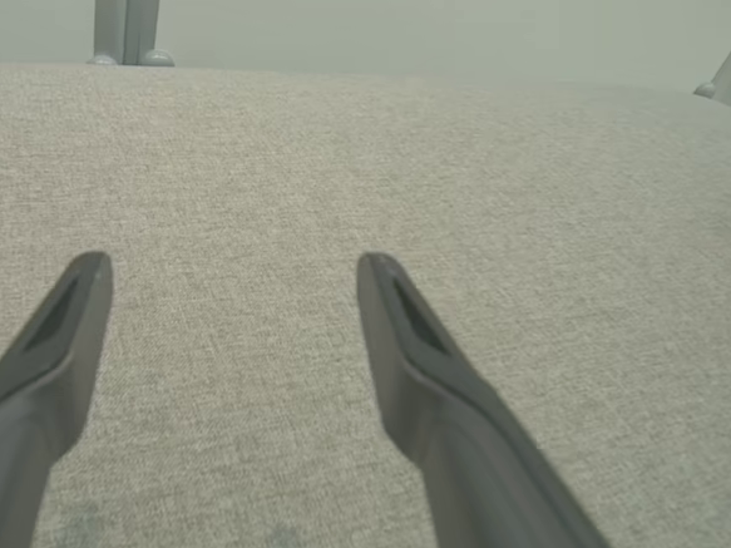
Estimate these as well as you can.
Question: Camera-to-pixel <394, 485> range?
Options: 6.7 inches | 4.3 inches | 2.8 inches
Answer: 6.7 inches

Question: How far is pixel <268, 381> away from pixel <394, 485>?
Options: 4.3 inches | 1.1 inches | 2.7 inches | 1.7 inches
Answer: 1.7 inches

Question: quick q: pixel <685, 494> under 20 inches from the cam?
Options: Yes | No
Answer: Yes

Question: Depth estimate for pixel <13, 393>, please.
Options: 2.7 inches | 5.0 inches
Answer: 2.7 inches

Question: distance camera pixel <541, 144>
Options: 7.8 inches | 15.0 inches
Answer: 15.0 inches

